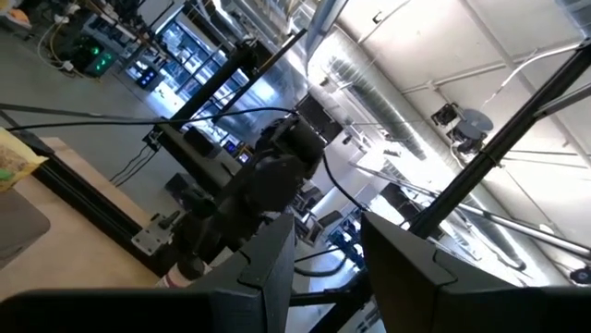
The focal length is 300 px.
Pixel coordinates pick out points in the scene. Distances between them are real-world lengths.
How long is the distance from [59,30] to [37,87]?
4.069 feet

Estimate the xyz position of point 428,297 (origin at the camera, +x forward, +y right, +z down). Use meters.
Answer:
(0.061, 0.027, 0.026)

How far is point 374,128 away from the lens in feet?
15.85

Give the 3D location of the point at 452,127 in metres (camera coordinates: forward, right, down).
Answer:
(3.567, 1.858, -0.508)

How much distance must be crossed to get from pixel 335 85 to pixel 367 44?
95.5 cm

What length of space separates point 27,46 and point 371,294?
4438 millimetres

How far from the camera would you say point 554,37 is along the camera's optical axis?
215.5 cm

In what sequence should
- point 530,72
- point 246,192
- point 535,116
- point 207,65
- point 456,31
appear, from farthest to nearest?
point 207,65 > point 456,31 > point 530,72 > point 535,116 > point 246,192

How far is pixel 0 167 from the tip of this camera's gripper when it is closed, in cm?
43.2

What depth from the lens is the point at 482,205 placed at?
4066 mm

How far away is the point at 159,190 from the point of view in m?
3.00

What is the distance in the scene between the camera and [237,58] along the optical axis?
1056mm

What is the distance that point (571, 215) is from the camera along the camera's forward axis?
11.248ft

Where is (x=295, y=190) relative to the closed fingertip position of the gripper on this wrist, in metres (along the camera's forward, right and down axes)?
(0.281, -0.013, 0.008)

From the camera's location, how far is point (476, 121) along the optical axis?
2.85m

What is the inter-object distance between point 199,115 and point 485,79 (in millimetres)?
2942

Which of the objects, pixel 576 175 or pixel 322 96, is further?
pixel 322 96

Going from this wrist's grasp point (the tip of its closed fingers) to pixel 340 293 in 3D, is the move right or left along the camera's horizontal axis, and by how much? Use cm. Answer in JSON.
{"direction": "right", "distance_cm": 8.2}

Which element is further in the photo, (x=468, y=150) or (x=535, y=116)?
(x=468, y=150)

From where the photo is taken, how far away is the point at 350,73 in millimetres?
4148

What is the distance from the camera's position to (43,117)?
2.45 m

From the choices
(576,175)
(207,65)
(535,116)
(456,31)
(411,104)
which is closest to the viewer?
(535,116)

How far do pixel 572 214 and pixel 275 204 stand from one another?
4410mm

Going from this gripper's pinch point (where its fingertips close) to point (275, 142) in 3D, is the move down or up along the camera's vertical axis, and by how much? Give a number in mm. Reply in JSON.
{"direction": "up", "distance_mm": 57}

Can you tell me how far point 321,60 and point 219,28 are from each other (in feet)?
5.48

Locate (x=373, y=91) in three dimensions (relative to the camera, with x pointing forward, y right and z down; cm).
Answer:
(407.6, 103.1, -106.9)

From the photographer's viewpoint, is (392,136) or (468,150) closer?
(468,150)
